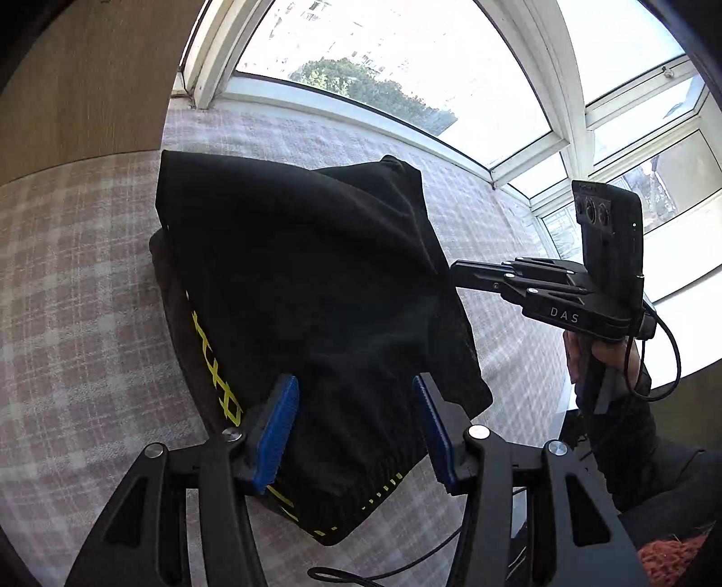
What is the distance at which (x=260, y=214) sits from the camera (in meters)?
0.14

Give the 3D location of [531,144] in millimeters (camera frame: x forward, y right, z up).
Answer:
(615, 543, 496)

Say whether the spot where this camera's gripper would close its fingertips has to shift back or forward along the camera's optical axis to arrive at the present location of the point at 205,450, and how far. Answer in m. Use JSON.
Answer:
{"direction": "back", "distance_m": 0.069}

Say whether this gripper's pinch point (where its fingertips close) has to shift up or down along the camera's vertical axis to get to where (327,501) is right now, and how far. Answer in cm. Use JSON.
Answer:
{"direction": "down", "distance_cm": 6.3}

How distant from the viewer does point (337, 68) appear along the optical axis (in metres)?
0.29

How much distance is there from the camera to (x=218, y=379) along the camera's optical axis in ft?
0.39

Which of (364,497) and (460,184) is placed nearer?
(364,497)

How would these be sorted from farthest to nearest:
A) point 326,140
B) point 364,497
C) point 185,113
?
point 326,140, point 185,113, point 364,497

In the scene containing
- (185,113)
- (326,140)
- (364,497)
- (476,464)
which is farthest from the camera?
(326,140)

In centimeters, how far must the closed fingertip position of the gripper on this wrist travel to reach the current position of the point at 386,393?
3.4

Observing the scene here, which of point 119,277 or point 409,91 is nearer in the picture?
point 119,277

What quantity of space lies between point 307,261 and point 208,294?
59 millimetres

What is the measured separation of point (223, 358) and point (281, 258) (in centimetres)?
6.3

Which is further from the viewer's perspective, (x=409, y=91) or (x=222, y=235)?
(x=409, y=91)

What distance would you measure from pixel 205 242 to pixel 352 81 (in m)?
0.38

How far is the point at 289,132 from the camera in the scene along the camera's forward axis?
291 millimetres

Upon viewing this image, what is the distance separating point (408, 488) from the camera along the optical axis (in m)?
0.22

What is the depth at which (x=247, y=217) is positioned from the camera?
0.14 meters

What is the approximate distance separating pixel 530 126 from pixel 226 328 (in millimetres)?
839

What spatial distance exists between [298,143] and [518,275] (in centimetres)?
28.3

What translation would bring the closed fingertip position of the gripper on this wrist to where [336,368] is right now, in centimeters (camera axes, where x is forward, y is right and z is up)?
(1.3, -0.9, 0.2)

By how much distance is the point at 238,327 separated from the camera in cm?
12.8

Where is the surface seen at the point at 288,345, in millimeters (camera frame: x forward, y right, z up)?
(138, -34, -20)

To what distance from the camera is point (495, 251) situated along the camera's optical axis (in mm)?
543

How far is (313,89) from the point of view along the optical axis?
0.32m

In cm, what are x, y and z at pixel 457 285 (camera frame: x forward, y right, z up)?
(20.6, 8.0, 1.6)

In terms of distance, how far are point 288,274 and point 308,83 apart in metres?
0.35
